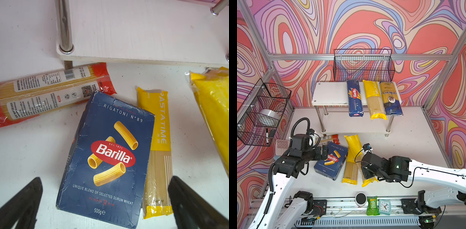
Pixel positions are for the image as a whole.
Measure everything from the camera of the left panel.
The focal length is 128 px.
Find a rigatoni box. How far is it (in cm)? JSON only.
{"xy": [108, 151], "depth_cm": 23.3}
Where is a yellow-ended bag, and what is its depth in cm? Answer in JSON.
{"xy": [158, 158], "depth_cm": 29.4}
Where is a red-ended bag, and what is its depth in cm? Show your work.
Location: (39, 93)
Edges: (37, 74), (47, 112)
Apparent size = sqrt((47 - 37)**2 + (112 - 74)**2) = 39 px
Physical size ~ 8.2 cm
Distance from the camera = focal length * physical size / apparent size = 128 * 8.2 / 39 = 26.9 cm
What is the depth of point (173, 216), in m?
0.300
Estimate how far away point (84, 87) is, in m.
0.295
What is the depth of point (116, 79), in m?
0.352
